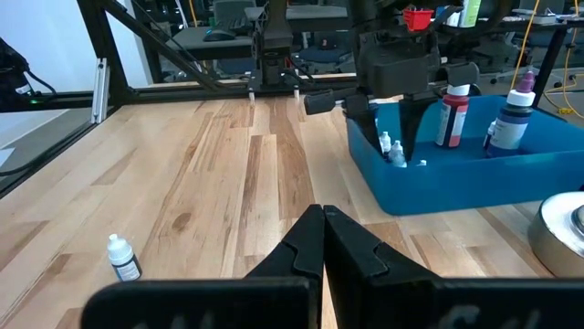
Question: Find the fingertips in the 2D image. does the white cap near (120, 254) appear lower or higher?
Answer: The white cap near (120, 254) is lower in the 2D image.

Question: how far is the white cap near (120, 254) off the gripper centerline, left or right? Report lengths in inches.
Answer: Probably 6 inches left.

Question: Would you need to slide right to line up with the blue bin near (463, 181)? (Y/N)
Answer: Y

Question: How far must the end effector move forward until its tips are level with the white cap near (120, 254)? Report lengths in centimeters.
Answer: 11 centimeters or so.

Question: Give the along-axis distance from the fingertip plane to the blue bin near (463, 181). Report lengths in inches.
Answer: The blue bin near (463, 181) is 7 inches ahead.

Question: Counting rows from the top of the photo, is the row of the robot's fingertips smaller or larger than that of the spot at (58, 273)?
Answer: The row number is smaller for the robot's fingertips.

